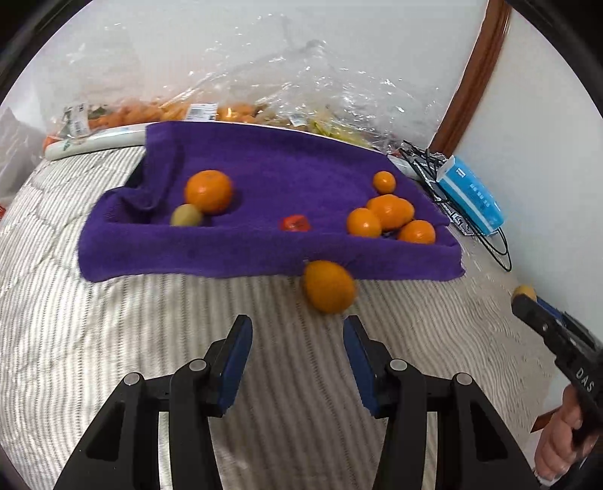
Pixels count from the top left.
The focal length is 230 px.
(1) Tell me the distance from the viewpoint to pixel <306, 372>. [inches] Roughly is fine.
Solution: 5 in
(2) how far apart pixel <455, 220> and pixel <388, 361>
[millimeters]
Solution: 366 mm
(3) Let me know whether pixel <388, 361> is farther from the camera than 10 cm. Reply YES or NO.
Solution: NO
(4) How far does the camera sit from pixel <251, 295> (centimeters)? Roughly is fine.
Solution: 16 cm
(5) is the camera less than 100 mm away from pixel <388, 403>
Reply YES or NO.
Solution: YES
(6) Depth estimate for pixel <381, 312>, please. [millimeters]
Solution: 179 mm
